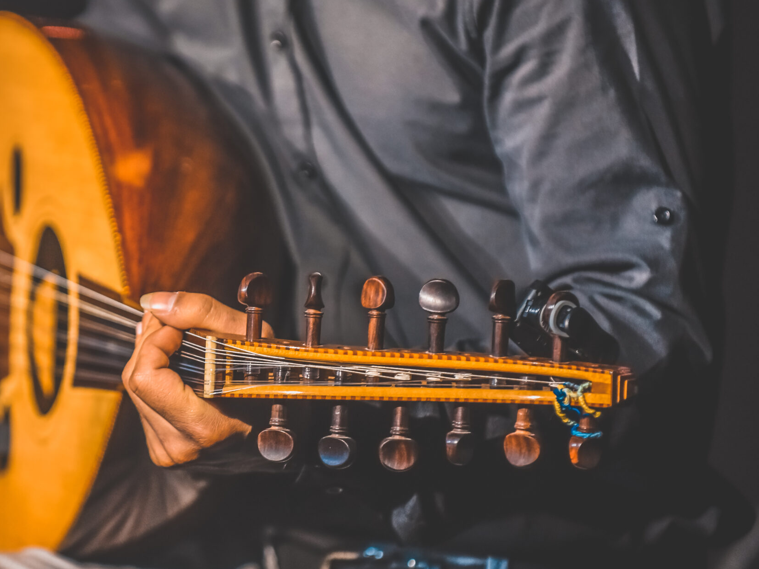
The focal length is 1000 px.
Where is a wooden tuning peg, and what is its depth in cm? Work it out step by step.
Location: (502, 315)
Edge pixels: (499, 357), (505, 280)
Span in pixels = √((505 - 499)² + (357 - 280)²) = 77 px
Actual span ≈ 3.6 cm
Distance = focal length · actual span / span in pixels = 1000 · 3.6 / 77 = 46.8 cm
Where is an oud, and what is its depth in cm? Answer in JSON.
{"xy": [134, 224], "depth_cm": 59.0}
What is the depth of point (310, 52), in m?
0.690
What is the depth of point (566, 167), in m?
0.562
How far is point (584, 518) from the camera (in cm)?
58.8
